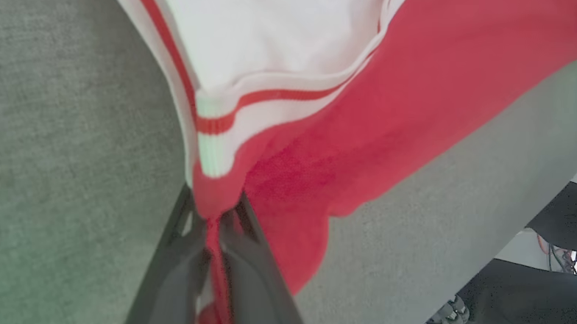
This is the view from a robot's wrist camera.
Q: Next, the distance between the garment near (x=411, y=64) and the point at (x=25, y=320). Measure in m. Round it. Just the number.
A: 0.21
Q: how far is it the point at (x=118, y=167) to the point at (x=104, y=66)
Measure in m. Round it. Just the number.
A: 0.04
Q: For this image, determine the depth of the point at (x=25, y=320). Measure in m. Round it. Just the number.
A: 0.11
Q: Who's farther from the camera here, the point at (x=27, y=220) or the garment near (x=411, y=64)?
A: garment near (x=411, y=64)
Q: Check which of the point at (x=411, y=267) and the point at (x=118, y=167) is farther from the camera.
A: point at (x=411, y=267)
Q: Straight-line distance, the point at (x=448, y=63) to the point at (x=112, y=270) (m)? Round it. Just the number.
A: 0.21
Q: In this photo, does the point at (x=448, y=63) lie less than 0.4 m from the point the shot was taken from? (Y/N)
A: Y
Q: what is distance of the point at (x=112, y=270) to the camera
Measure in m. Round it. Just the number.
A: 0.13
